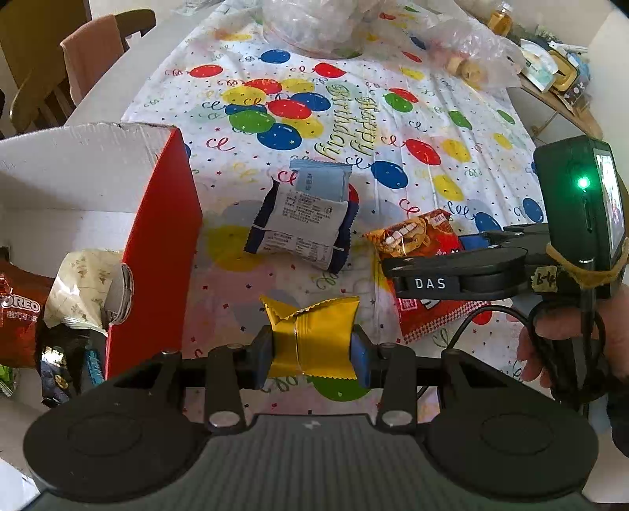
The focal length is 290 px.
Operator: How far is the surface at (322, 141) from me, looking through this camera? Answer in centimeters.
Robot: 30.8 centimeters
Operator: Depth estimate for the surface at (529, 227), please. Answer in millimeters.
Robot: 187 millimeters
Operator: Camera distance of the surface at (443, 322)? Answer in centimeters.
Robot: 23.5 centimeters
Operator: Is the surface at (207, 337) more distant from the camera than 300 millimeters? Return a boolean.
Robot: false
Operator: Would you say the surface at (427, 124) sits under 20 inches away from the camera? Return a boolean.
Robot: true
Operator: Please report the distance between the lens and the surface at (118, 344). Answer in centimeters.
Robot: 10.7 centimeters
